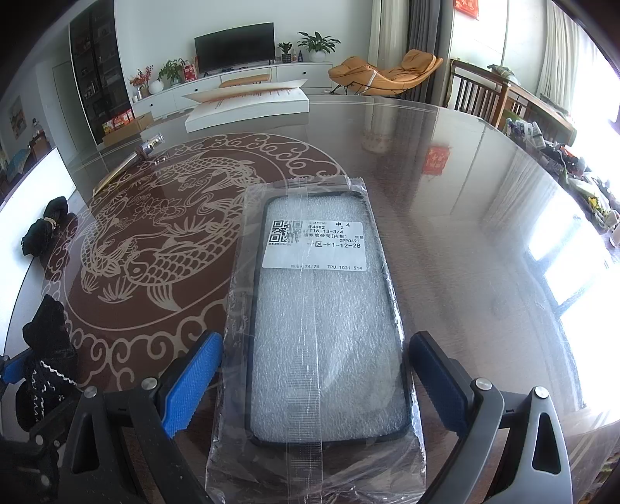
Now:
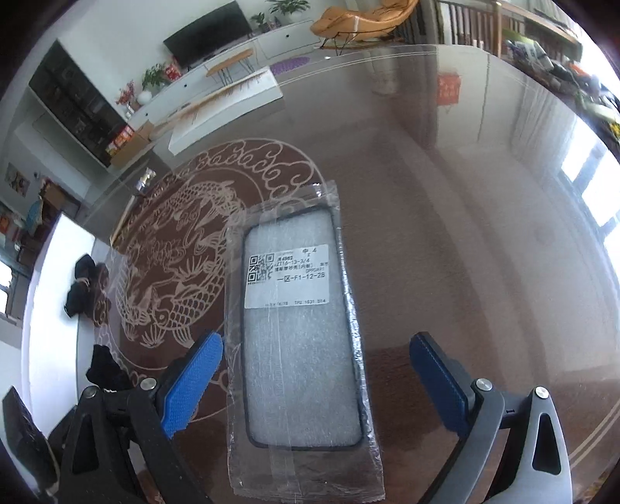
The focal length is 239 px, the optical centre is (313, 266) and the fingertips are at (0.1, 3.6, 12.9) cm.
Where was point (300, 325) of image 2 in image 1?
[333, 290]
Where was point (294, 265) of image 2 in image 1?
[326, 234]
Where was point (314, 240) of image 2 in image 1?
[347, 217]
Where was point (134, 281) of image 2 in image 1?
[111, 231]
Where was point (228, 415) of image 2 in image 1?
[219, 395]
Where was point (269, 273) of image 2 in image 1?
[296, 237]
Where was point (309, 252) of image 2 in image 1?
[342, 225]
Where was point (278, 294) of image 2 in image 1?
[308, 256]
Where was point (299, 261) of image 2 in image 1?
[332, 231]
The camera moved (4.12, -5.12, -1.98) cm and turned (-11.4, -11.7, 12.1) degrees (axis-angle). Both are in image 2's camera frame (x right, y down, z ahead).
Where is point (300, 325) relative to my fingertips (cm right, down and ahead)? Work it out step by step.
In image 1: (333, 290)
Lens distortion: small
Corrected for the turn = (333, 290) rotated by (11.4, 11.7, -12.1) degrees = (383, 232)
Disparity in y = 232 - 325 = -93 px
Pixels from centre = 232 - 266 = -34 px
Depth = (focal length * move down - pixels from centre * move ahead) / disparity = (239 * (-5.12) - (-34) * (-1.98)) / (-93) = (-1223.68 - 67.32) / (-93) = -1291 / (-93) = 13.9 cm
Right of the camera = (x - centre x) * depth / focal length = (300 - 313) * 13.9 / 239 = -0.8 cm
Down from the camera = (y - centre y) * depth / focal length = (325 - 266) * 13.9 / 239 = 3.4 cm
Offset = (right, down, depth) - fingertips = (-0.8, 3.4, 13.9) - (0.1, 3.6, 12.9) = (-0.9, -0.2, 1.0) cm
If I closed now, would that point be between the fingertips? maybe
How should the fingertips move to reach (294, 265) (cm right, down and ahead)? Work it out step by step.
In image 1: (326, 234)
Lens distortion: small
Corrected for the turn = (326, 234) rotated by (11.4, 11.7, -12.1) degrees = (365, 174)
Disparity in y = 174 - 265 = -91 px
Pixels from centre = 174 - 266 = -92 px
Depth = (focal length * move down - pixels from centre * move ahead) / disparity = (239 * (-5.12) - (-92) * (-1.98)) / (-91) = (-1223.68 - 182.16) / (-91) = -1405.84 / (-91) = 15.4 cm
Right of the camera = (x - centre x) * depth / focal length = (294 - 313) * 15.4 / 239 = -1.2 cm
Down from the camera = (y - centre y) * depth / focal length = (265 - 266) * 15.4 / 239 = -0.1 cm
Offset = (right, down, depth) - fingertips = (-1.2, -0.1, 15.4) - (0.1, 3.6, 12.9) = (-1.3, -3.7, 2.5) cm
If I closed now, would that point be between the fingertips? no
